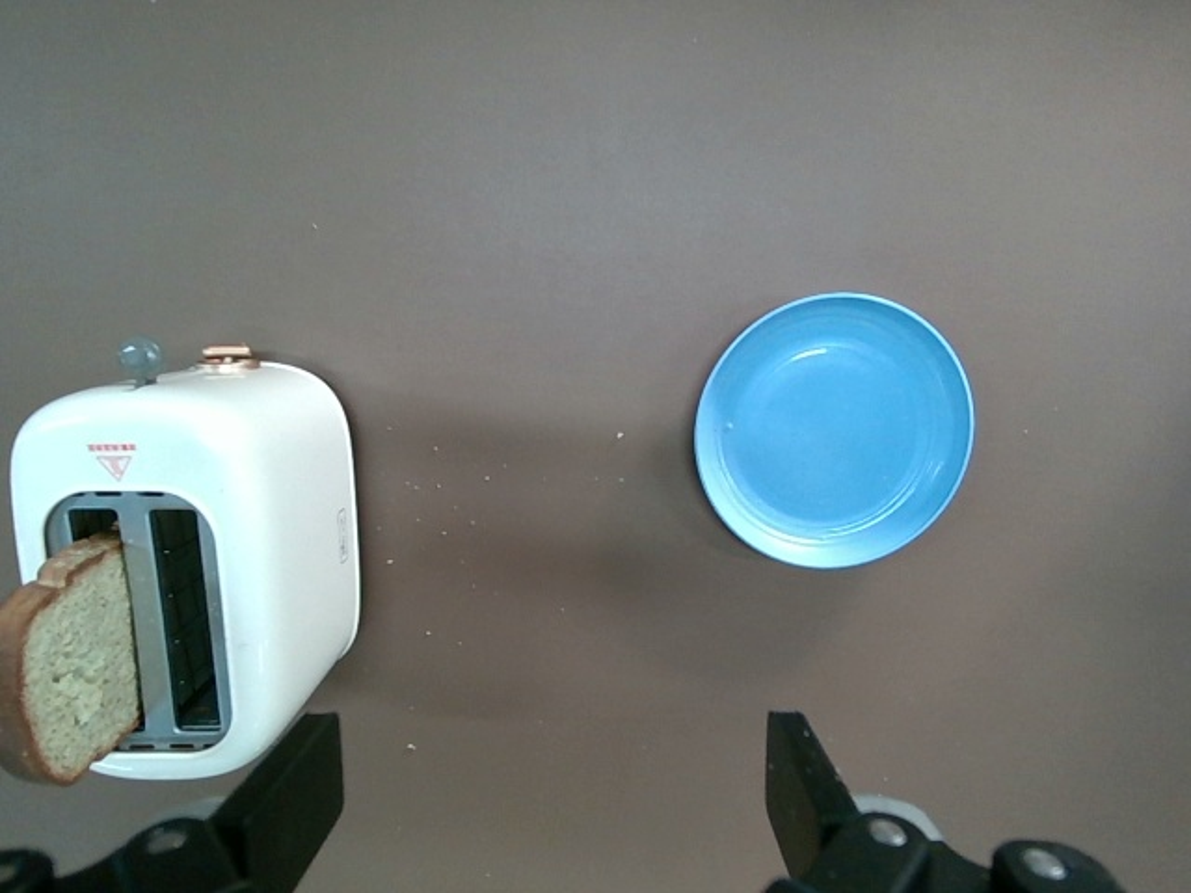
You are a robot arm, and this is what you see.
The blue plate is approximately 197 mm in width.
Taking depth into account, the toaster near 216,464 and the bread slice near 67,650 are 109 mm apart.
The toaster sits 365 mm from the camera.
